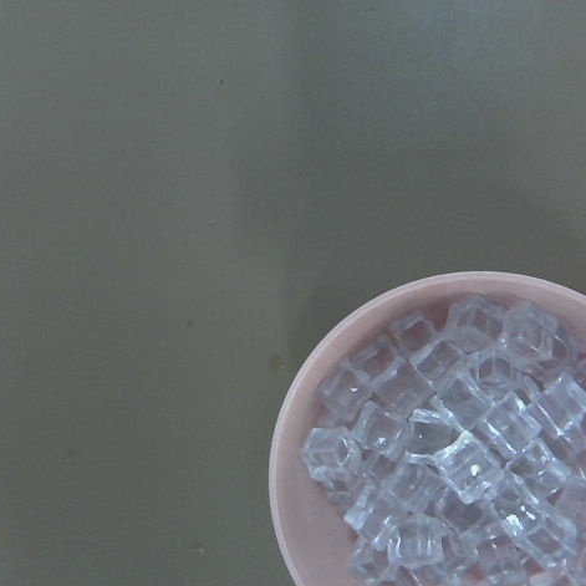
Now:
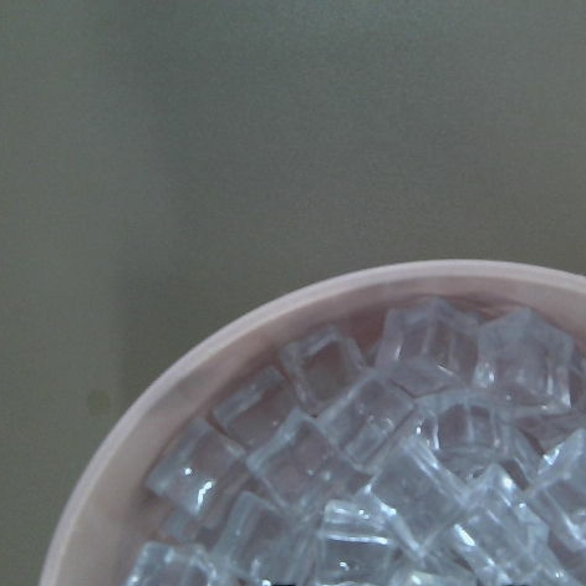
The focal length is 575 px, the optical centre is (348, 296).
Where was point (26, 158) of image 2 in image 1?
[240, 216]
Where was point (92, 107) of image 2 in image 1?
[278, 186]
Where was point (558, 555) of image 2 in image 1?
[547, 443]
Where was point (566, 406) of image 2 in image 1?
[551, 357]
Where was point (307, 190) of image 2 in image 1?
[405, 235]
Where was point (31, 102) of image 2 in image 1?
[244, 184]
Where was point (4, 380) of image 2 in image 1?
[221, 347]
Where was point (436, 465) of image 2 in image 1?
[477, 390]
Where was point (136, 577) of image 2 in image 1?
[308, 445]
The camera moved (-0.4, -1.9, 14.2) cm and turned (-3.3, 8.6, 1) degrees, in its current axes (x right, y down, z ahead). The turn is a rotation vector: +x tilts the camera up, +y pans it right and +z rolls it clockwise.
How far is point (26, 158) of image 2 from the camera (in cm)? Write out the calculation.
Same point in image 1: (240, 216)
Lens distortion: small
Without the rotation = (240, 216) rotated by (3.3, -8.6, -1) degrees = (144, 181)
Shift in x = 144 - 26 = 118 px
Pixels from centre = 144 - 348 = -204 px
Depth = (focal length * move right - pixels from centre * move ahead) / shift = (575 * (-0.4) - (-204) * 14.2) / 118 = (-230 - (-2896.8)) / 118 = 2666.8 / 118 = 22.6 cm
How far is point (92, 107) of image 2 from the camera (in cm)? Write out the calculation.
Same point in image 1: (278, 186)
Lens distortion: small
Without the rotation = (278, 186) rotated by (3.3, -8.6, -1) degrees = (184, 149)
Shift in x = 184 - 92 = 92 px
Pixels from centre = 184 - 348 = -164 px
Depth = (focal length * move right - pixels from centre * move ahead) / shift = (575 * (-0.4) - (-164) * 14.2) / 92 = (-230 - (-2328.8)) / 92 = 2098.8 / 92 = 22.8 cm
